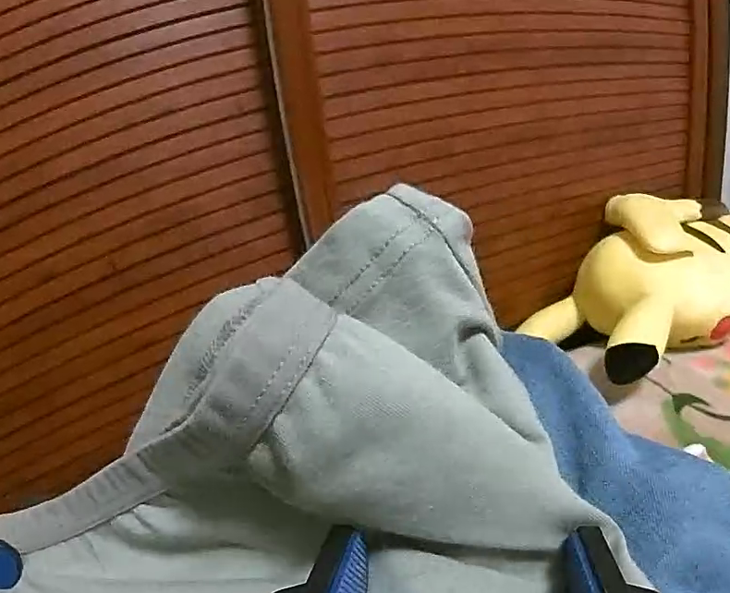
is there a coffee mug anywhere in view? no, there isn't
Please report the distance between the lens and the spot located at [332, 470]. 5 inches
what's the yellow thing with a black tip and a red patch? a pikachu plush
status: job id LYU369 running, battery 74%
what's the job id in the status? the job id is LYU369.
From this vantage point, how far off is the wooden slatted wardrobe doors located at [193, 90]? 23 inches
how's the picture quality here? it's evenly lit but a bit soft, with fine detail smeared.
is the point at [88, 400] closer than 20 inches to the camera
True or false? False
